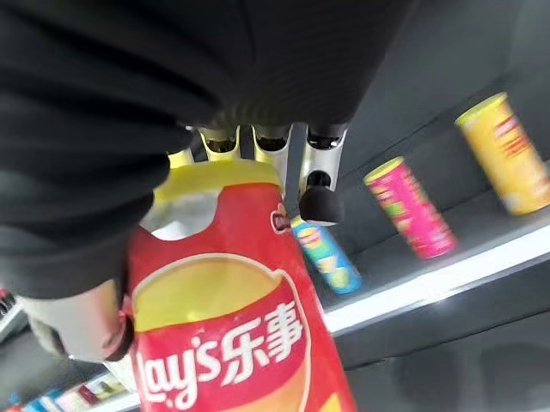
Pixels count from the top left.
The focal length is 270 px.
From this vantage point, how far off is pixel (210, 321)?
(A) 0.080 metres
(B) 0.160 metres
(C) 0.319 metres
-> (A) 0.080 metres
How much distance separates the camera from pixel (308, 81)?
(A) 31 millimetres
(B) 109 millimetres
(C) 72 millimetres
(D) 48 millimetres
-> (C) 72 millimetres
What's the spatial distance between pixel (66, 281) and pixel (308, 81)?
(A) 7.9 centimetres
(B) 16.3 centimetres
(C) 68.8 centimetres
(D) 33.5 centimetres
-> (A) 7.9 centimetres
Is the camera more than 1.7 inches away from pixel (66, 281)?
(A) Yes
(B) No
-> (A) Yes
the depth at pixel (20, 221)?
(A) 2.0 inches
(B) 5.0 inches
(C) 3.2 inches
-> (A) 2.0 inches
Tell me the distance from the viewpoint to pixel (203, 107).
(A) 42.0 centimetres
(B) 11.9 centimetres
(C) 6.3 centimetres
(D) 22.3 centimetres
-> (C) 6.3 centimetres
